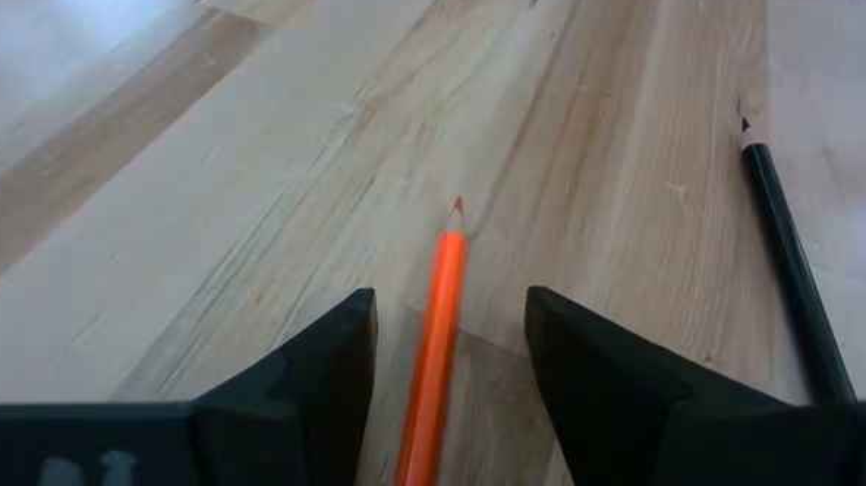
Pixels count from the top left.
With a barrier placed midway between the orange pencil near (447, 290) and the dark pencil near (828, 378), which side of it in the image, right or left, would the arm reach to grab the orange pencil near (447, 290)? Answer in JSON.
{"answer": "left"}

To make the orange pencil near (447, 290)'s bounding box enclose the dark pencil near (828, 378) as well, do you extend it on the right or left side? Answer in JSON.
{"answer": "right"}

